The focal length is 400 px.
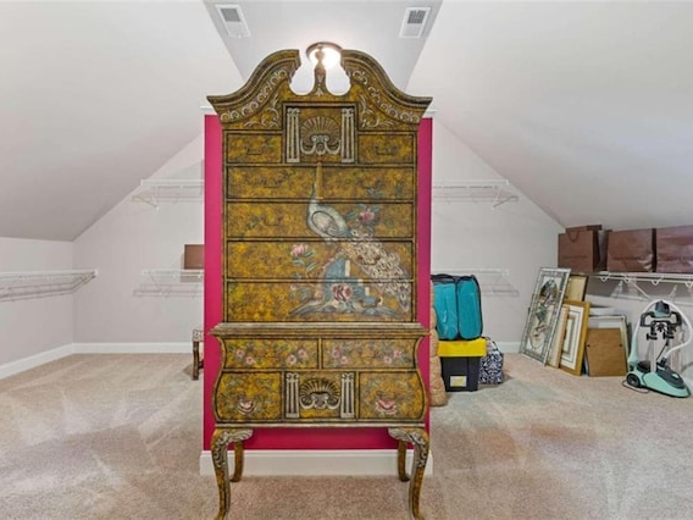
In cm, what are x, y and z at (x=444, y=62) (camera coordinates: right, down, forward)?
(77, -155, 317)

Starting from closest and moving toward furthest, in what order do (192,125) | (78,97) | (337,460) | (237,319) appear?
(237,319)
(337,460)
(78,97)
(192,125)

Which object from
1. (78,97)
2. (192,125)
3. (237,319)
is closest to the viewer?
(237,319)

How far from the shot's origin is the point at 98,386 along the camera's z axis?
3.46 meters

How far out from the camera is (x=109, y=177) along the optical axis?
3831mm

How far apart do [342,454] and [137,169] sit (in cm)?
352

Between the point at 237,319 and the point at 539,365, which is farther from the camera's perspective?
the point at 539,365

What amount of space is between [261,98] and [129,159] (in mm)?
2727

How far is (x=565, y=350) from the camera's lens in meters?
4.16

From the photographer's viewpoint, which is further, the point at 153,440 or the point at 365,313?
the point at 153,440

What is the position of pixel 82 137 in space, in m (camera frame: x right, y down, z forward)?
(-2.02, -0.94, 2.98)

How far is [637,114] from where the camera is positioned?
257 cm

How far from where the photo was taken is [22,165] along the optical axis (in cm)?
284

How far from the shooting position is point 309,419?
5.52 ft

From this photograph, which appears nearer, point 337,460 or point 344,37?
point 337,460

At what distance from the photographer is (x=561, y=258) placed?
465 centimetres

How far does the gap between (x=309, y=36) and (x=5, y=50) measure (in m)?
1.73

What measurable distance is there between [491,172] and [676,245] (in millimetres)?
1942

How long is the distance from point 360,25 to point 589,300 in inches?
157

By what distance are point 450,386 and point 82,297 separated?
164 inches

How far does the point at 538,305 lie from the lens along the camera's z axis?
4.59 metres

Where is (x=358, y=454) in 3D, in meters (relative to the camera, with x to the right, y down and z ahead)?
(0.06, 1.06, 2.17)

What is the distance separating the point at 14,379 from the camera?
357cm
